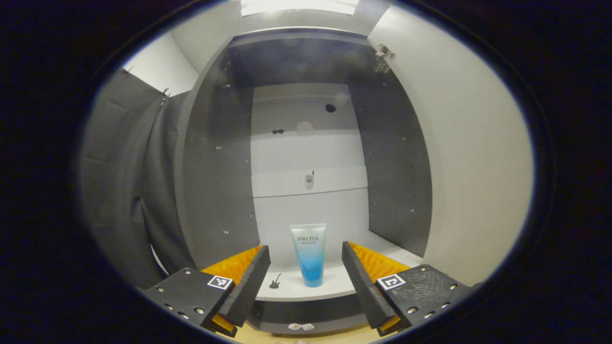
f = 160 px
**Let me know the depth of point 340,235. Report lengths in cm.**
44.1

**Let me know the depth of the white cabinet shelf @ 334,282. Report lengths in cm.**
20.4

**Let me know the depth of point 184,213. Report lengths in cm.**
14.7

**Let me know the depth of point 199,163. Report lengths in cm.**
19.7

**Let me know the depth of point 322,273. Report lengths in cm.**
21.0

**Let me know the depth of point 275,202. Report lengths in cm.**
44.0

